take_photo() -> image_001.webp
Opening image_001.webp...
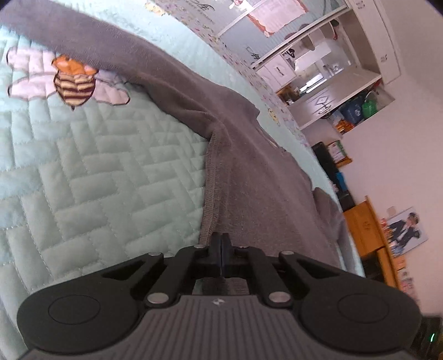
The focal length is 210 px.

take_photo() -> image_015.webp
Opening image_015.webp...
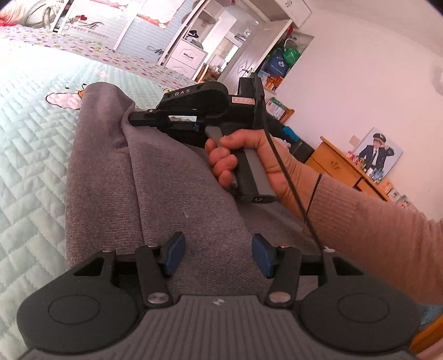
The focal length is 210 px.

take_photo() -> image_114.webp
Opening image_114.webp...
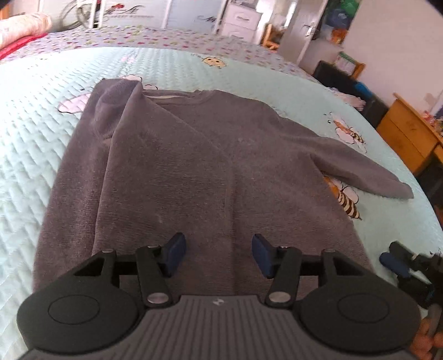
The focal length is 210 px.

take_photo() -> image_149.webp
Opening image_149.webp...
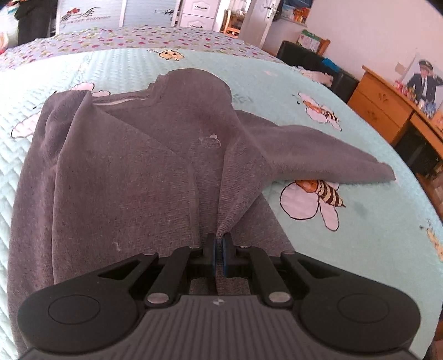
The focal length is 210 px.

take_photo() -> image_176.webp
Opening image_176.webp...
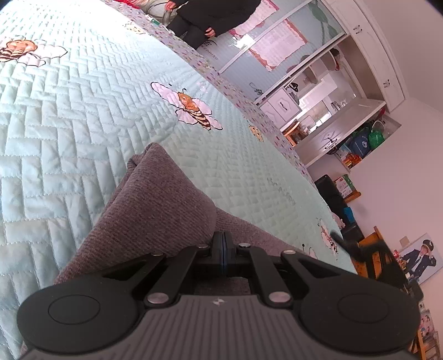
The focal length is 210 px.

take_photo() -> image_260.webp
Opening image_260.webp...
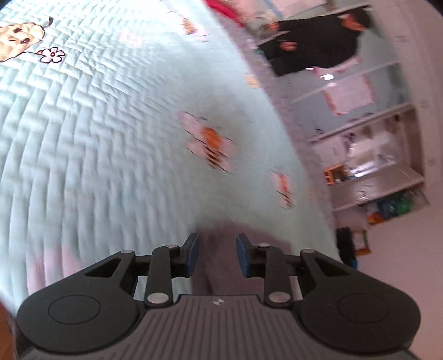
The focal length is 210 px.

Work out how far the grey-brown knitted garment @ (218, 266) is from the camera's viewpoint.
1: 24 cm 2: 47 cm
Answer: 1: 24 cm
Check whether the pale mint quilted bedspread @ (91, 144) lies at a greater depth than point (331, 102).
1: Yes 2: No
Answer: 2: No
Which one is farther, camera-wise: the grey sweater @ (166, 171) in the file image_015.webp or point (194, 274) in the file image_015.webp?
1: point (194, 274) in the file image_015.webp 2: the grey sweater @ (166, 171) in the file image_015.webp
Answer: 2: the grey sweater @ (166, 171) in the file image_015.webp
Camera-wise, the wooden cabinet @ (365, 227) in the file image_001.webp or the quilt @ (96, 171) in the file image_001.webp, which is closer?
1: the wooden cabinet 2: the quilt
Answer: 2: the quilt
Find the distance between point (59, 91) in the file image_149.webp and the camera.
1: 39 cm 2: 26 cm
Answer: 2: 26 cm
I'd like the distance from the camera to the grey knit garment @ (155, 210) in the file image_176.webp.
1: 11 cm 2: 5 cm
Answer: 1: 11 cm
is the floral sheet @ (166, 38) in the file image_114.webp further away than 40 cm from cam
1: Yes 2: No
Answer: 1: Yes
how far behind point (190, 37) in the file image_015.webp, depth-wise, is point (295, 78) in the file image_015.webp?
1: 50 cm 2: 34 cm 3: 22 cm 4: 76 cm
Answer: 2: 34 cm
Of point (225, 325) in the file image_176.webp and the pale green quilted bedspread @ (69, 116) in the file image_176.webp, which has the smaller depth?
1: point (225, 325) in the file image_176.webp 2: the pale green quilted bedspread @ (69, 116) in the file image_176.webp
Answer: 1: point (225, 325) in the file image_176.webp
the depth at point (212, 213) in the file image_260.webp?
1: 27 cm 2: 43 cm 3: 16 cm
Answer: 1: 27 cm
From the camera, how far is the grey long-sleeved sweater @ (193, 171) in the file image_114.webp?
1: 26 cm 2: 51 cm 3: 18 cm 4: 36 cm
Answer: 3: 18 cm
